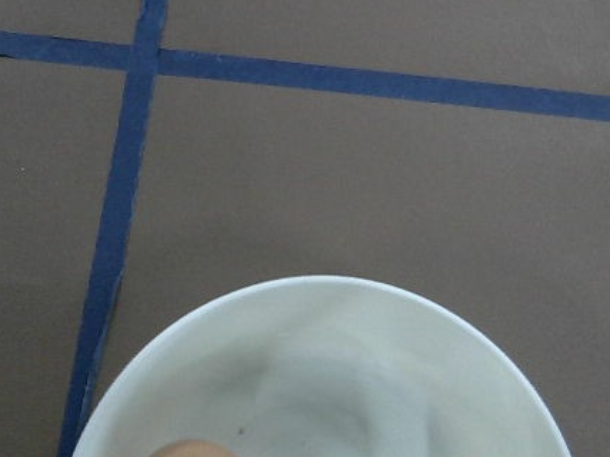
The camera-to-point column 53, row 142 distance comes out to 21.6 cm.
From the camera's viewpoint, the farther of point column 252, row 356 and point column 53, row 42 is point column 53, row 42.
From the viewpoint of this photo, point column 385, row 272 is 21.5 cm away.
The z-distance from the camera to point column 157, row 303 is 20.7 cm.
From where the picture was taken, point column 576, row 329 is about 21.5 cm away.
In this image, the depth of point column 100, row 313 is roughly 20.4 cm.
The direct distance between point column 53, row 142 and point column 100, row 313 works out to 5.9 cm.
